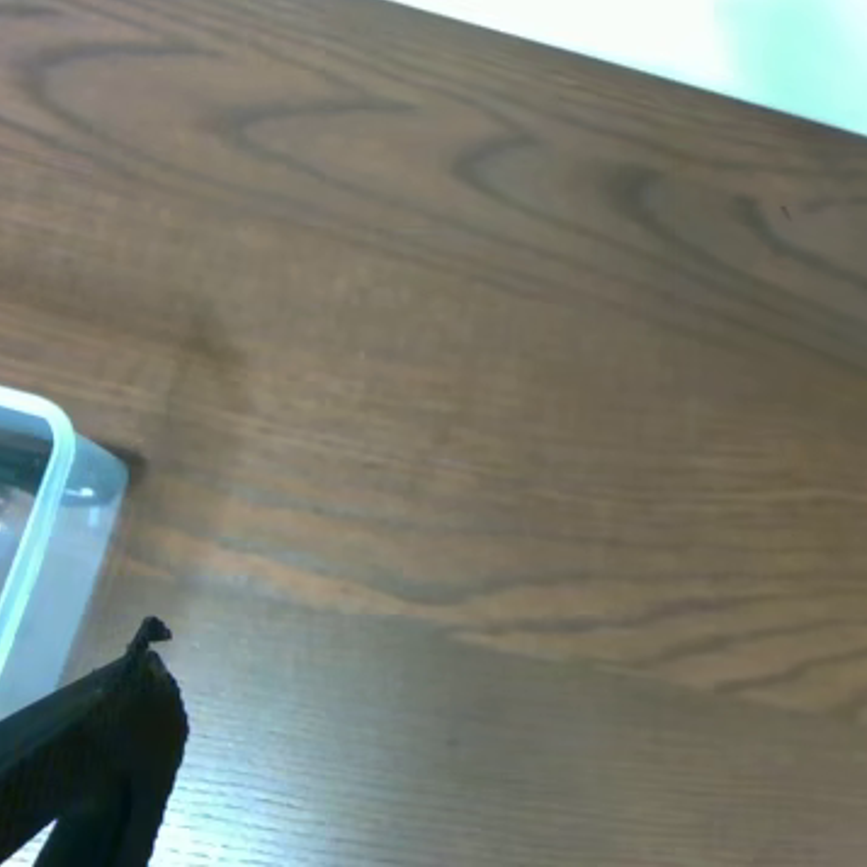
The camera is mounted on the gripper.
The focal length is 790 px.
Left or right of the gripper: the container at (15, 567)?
left

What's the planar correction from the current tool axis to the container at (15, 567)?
left 20.5 centimeters, down 10.1 centimeters

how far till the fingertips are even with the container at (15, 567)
17.5 centimeters

